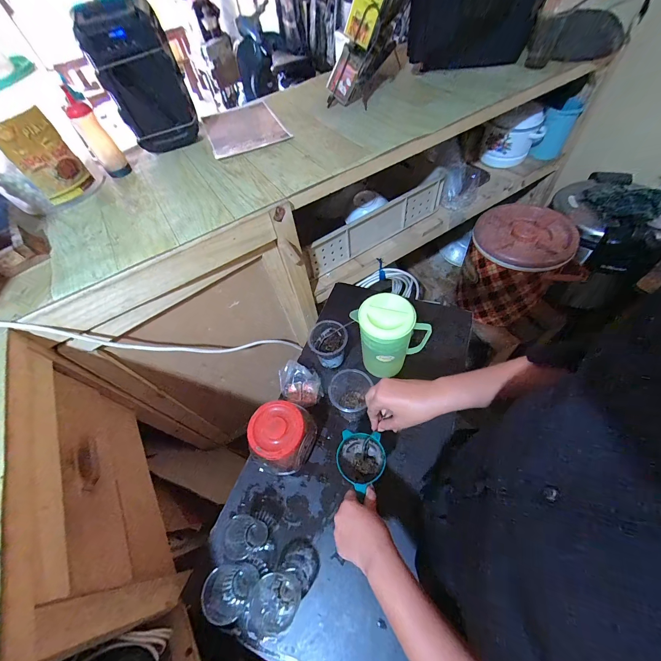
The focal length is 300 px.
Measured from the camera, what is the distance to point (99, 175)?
80.1 cm

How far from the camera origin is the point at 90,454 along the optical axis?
559 millimetres

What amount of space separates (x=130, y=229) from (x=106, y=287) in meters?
0.162

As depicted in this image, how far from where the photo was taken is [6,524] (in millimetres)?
361

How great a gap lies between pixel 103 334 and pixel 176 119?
0.621 m

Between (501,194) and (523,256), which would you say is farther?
(501,194)

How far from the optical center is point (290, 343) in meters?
1.040

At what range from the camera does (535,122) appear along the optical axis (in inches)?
40.67

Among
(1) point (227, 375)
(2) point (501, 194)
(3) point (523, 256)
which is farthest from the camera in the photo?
(2) point (501, 194)

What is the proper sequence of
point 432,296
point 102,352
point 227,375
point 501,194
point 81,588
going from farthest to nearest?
point 432,296
point 501,194
point 227,375
point 102,352
point 81,588

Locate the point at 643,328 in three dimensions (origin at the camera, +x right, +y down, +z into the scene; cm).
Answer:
(91.6, -0.5, 87.2)

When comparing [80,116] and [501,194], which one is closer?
[80,116]

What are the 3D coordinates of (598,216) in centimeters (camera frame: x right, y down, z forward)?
(84.9, -36.1, 94.2)

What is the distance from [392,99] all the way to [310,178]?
45.2 cm

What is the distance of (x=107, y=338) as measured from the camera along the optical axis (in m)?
0.647

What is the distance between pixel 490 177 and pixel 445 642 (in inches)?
50.47

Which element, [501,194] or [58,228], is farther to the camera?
[501,194]

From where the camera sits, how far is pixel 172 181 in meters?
0.759

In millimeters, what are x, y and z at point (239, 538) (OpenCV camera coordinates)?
(-173, 395, 564)

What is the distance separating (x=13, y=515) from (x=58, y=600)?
0.120 meters

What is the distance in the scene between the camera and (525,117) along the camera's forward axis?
3.361ft

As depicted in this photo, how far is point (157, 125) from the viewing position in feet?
2.639

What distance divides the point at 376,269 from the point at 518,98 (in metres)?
0.611
